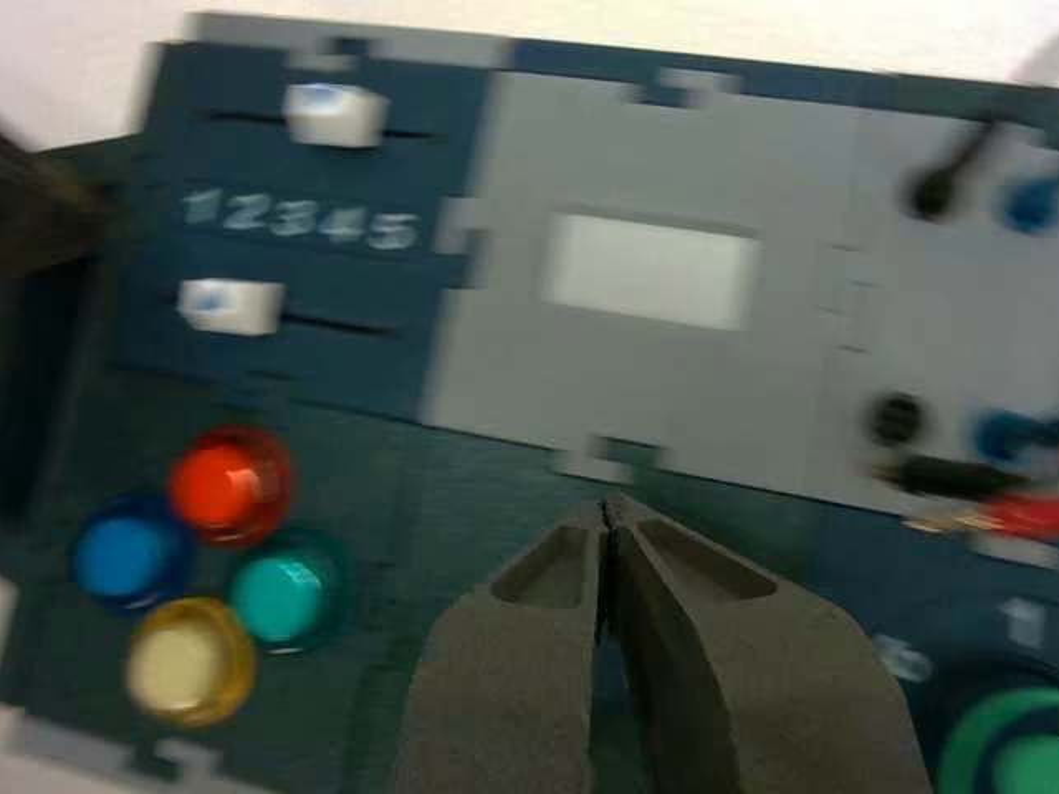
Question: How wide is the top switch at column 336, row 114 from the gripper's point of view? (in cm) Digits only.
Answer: 1.5

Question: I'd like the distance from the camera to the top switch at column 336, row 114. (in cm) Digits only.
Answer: 18.1

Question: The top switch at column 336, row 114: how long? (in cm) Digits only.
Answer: 2.5

